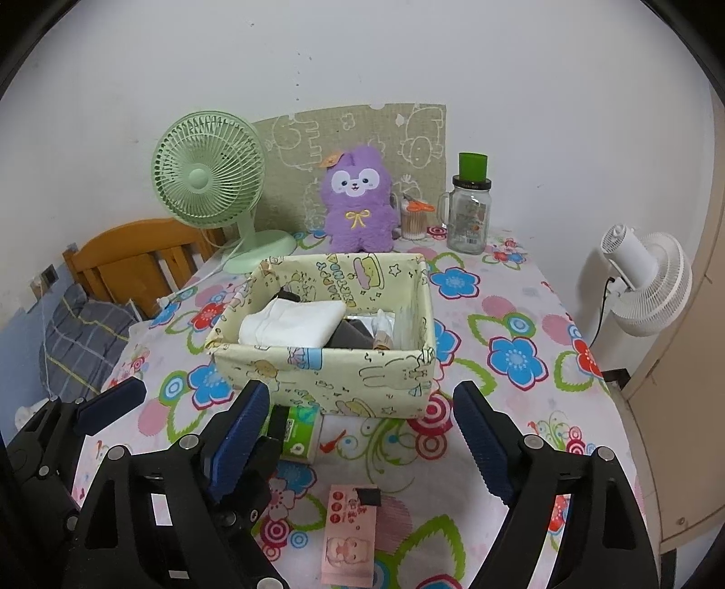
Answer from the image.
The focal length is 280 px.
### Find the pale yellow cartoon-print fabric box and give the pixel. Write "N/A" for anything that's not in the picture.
x=363, y=376

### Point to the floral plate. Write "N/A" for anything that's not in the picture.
N/A

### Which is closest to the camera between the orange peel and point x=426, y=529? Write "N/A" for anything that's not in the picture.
N/A

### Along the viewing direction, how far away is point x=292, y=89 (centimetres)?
~43.4 cm

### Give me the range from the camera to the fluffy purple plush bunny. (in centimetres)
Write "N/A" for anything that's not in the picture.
~47.8 cm

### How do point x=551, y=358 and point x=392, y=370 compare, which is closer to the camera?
point x=392, y=370

